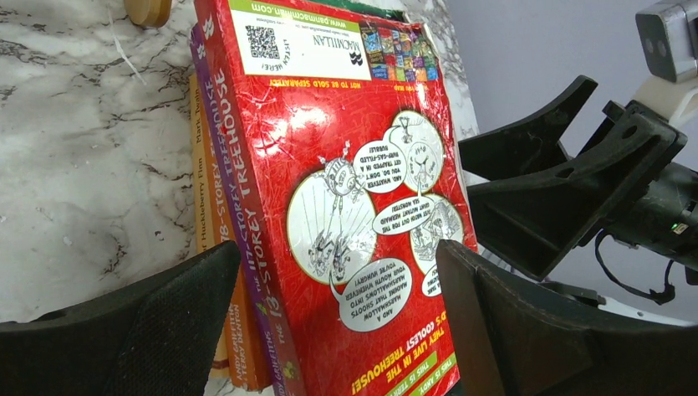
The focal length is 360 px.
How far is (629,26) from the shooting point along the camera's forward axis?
0.53 m

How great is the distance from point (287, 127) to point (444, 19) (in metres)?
0.56

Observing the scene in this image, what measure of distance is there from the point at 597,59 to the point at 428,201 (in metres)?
0.55

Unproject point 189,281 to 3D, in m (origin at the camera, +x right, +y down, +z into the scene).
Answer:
(-0.046, 0.024, 0.103)

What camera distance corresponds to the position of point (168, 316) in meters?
0.09

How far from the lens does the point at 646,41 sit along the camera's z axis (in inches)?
8.27

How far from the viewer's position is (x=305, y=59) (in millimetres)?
148

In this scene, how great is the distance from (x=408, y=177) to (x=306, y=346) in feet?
0.31

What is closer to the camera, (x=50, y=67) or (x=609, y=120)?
(x=50, y=67)

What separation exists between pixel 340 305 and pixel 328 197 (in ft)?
0.15

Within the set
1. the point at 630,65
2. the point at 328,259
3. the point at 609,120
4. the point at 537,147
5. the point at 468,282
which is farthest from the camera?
the point at 630,65

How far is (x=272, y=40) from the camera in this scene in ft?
0.45

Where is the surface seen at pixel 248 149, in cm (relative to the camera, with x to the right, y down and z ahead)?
(-3.6, -1.7, 12.9)

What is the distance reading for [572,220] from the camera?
19.8cm

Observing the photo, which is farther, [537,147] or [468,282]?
[537,147]

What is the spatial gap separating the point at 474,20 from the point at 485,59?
7.0cm

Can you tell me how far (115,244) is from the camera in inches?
7.06

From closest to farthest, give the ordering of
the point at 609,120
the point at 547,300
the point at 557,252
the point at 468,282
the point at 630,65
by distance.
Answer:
the point at 547,300 < the point at 468,282 < the point at 557,252 < the point at 609,120 < the point at 630,65

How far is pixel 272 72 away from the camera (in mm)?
137

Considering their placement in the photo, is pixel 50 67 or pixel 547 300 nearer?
pixel 547 300

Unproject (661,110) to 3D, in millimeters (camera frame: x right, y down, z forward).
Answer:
(176, -49, 199)

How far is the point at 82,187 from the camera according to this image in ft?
0.56

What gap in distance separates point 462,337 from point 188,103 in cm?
19.9
